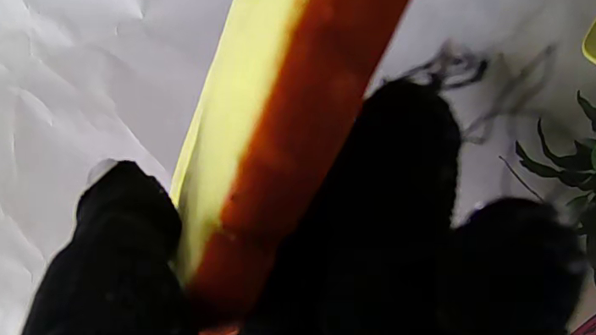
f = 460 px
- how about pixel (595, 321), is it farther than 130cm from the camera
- No
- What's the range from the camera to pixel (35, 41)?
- 68.3cm or so.
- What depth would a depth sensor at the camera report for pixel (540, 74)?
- 77.0cm, roughly.
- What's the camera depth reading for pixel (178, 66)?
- Close to 72.0cm.
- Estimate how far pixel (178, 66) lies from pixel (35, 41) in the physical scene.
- Best guess: 21.3cm.
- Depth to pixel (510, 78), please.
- Somewhere near 76.6cm.
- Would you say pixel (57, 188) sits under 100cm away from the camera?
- Yes
